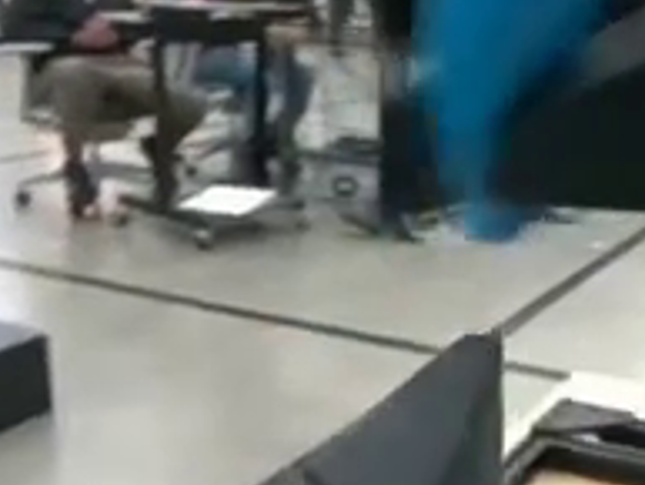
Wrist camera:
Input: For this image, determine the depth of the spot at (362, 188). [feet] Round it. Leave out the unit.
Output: 16
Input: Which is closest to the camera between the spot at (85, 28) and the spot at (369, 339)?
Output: spot at (369, 339)
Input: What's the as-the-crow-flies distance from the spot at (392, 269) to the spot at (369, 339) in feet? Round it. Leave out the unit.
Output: 2
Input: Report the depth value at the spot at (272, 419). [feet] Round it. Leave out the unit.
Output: 10
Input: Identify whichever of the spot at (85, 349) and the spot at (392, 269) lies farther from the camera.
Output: spot at (392, 269)
